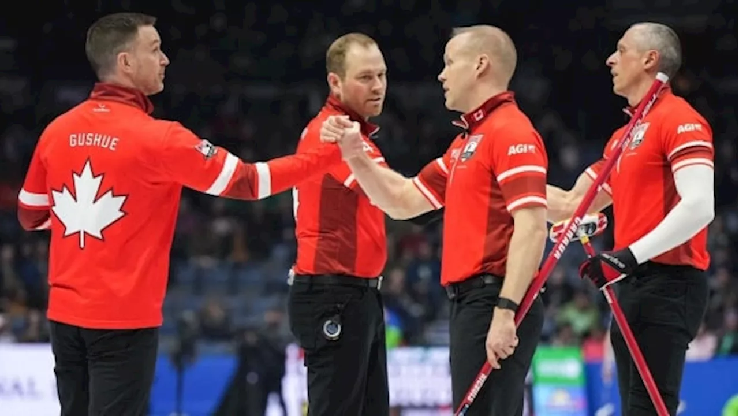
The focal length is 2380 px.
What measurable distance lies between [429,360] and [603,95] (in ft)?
50.0

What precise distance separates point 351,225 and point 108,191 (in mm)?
1655

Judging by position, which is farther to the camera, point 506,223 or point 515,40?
point 515,40

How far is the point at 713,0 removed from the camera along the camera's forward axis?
120 feet

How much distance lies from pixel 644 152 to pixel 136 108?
227 cm

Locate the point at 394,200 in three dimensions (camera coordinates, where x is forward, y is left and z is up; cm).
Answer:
(1049, -11, 3)

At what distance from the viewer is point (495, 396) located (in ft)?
29.7

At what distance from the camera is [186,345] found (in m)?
22.2

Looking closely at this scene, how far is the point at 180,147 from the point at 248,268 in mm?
20335

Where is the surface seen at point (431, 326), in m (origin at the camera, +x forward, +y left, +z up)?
(25.00, -0.65, -1.25)

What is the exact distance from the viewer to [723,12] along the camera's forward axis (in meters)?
35.8

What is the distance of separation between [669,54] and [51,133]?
290 centimetres

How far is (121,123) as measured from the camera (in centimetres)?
932

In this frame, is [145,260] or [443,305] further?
[443,305]

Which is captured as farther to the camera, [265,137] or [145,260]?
[265,137]

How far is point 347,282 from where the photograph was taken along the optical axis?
10.5m

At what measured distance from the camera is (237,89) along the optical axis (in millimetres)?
34594

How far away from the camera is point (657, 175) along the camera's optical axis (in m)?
10.3

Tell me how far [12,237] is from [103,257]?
2035 cm

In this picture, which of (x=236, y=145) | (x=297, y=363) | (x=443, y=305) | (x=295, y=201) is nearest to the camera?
(x=295, y=201)

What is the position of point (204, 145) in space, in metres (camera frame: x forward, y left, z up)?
(9.31, 0.65, 0.24)

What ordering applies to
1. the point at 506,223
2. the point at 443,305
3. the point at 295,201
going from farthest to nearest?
the point at 443,305, the point at 295,201, the point at 506,223

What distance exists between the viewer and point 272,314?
2327 centimetres
